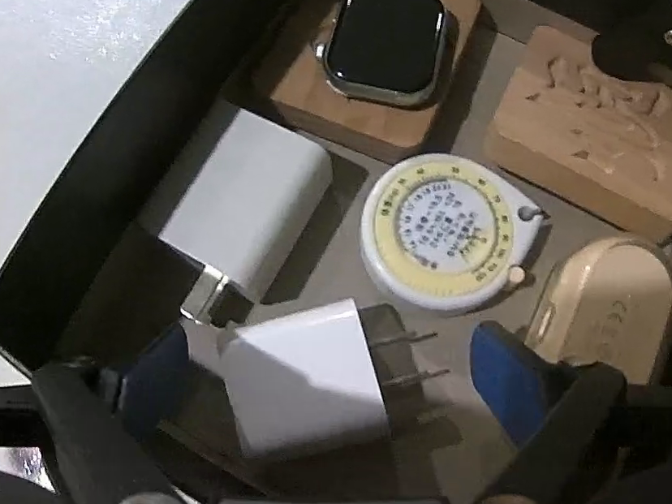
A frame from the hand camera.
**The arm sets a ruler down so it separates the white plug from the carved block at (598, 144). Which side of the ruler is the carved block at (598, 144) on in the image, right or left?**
Right.

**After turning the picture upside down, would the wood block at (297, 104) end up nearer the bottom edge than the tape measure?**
Yes.

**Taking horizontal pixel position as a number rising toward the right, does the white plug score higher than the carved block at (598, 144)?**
No.

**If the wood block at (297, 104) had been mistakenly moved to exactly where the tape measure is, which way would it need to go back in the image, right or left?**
Left.

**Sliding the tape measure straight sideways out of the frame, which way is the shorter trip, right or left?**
Right.

